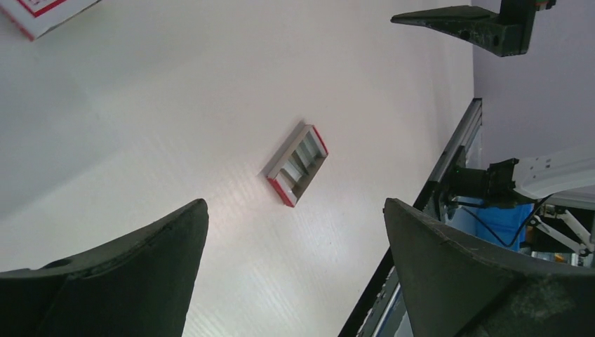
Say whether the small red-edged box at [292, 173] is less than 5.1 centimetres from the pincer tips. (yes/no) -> No.
